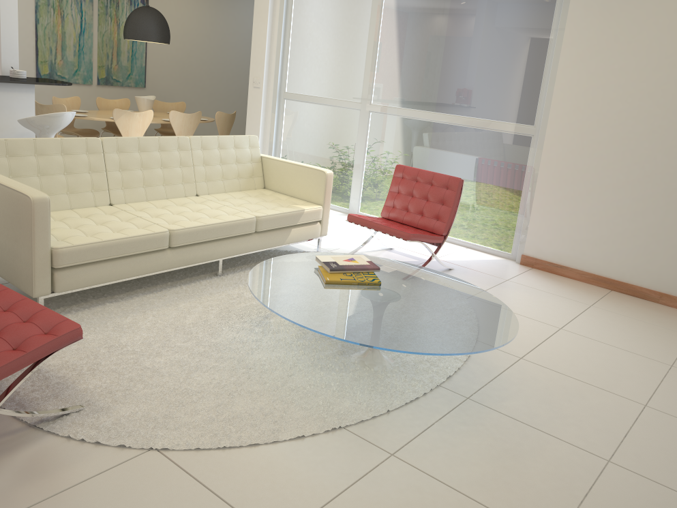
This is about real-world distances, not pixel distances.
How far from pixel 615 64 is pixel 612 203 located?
1.15 metres

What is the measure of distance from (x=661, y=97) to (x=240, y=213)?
3432 mm

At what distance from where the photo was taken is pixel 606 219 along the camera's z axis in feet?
16.9

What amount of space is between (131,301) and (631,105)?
412 cm

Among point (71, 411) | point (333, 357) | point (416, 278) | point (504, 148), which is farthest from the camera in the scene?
point (504, 148)

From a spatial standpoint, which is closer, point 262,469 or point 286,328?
point 262,469

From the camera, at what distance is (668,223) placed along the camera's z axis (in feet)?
15.9

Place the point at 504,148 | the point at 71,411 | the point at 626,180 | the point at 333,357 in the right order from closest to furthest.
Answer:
the point at 71,411
the point at 333,357
the point at 626,180
the point at 504,148

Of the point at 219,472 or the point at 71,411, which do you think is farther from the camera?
the point at 71,411

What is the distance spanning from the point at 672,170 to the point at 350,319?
3.31 meters

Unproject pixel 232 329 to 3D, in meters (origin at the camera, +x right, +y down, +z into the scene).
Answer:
(-0.63, 0.45, 3.61)

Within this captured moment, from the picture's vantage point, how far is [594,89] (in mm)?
5010

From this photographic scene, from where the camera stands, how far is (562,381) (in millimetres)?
3456

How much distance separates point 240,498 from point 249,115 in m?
5.89

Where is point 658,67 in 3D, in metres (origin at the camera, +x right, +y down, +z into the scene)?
(2.52, -1.46, 4.69)

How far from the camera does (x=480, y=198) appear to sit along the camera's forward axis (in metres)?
5.90

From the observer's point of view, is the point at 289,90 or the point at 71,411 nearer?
the point at 71,411

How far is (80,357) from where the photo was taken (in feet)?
10.2

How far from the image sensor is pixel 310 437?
268cm

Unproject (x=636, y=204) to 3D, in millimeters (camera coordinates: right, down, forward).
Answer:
(2455, -411, 4971)

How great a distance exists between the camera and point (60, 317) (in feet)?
8.64

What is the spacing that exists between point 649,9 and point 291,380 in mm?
4021

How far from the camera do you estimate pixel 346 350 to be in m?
3.53
